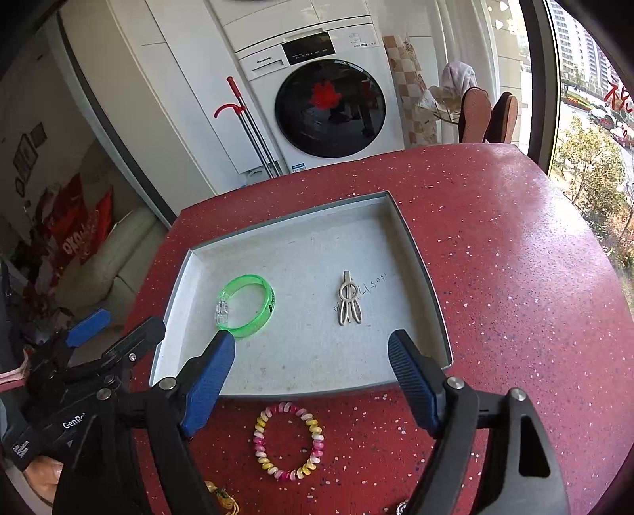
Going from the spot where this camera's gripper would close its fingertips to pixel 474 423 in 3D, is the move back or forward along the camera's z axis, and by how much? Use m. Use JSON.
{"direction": "back", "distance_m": 0.081}

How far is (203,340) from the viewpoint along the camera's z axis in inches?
10.26

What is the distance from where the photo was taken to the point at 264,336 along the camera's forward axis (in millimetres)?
238

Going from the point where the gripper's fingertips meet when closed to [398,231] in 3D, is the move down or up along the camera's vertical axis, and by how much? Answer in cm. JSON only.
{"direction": "up", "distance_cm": 8.0}

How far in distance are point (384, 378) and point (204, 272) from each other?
28.0 centimetres

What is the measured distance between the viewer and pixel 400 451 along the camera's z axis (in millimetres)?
139

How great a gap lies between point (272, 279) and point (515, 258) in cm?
28.2

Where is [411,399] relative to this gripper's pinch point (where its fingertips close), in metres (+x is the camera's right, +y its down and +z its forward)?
(0.038, 0.013, -0.051)

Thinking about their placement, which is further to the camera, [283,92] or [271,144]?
[271,144]

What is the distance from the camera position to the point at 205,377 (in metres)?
0.078

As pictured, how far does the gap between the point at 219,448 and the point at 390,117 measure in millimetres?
1237

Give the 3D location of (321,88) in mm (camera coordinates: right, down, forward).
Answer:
(48, -768, 816)

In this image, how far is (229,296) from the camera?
0.926 feet

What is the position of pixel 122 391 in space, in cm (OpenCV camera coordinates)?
(-10.4, 6.7, 9.2)

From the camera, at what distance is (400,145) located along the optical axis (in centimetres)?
103.0

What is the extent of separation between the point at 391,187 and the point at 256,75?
0.898 m

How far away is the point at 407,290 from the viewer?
0.714 feet

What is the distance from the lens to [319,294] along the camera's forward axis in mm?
249

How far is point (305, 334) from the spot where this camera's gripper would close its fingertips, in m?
0.099

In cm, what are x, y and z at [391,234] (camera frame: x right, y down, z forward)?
(9.3, -4.2, 26.7)

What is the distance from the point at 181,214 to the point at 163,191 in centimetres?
57.2

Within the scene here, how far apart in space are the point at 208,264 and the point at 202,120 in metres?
0.947

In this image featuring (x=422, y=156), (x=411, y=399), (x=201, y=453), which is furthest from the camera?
(x=422, y=156)

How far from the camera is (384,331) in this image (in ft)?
0.665

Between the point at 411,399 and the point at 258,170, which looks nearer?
the point at 411,399

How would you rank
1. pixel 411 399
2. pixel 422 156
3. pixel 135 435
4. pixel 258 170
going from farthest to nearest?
pixel 258 170
pixel 422 156
pixel 135 435
pixel 411 399

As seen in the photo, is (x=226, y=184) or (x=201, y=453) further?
(x=226, y=184)
